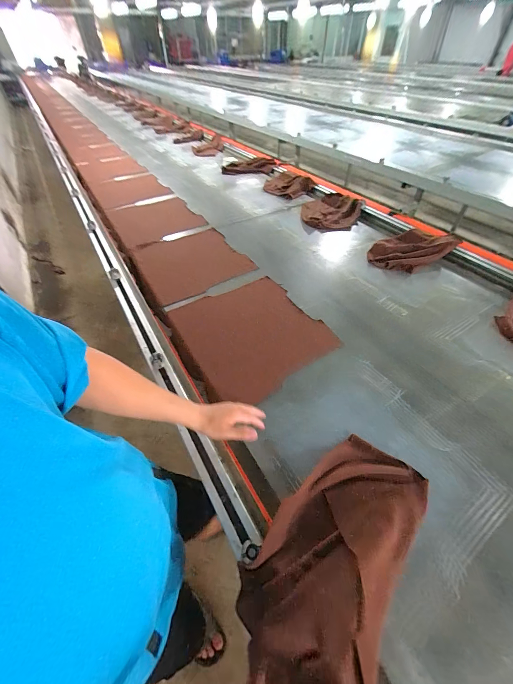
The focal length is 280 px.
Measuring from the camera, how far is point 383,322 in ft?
3.038

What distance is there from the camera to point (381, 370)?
0.789 meters

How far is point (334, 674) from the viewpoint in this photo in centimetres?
34.7

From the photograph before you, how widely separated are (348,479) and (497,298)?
0.900m

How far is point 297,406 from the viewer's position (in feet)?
2.390

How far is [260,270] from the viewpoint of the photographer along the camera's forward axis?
118.6 cm

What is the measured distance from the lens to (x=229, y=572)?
1.110m

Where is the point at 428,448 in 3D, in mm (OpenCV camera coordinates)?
(399, 248, 641)

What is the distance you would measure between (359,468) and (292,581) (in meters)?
0.253

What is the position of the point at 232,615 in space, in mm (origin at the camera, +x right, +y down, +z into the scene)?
(-89, 1027, 1036)

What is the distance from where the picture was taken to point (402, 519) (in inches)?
20.26

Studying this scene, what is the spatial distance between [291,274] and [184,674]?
1552 mm

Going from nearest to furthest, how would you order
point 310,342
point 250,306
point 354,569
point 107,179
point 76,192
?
point 354,569, point 310,342, point 250,306, point 76,192, point 107,179

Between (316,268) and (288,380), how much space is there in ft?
1.994

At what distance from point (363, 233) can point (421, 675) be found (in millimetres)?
1448

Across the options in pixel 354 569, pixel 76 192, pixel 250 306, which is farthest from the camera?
pixel 76 192

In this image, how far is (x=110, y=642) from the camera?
1.005 feet

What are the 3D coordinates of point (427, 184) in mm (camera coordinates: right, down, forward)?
(1082, -1000, 1746)

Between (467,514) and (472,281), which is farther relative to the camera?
(472,281)

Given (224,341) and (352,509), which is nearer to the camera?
(352,509)

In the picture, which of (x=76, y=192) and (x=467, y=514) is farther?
(x=76, y=192)

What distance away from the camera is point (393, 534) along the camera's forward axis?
496 mm

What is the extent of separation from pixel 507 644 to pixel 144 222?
1906 millimetres
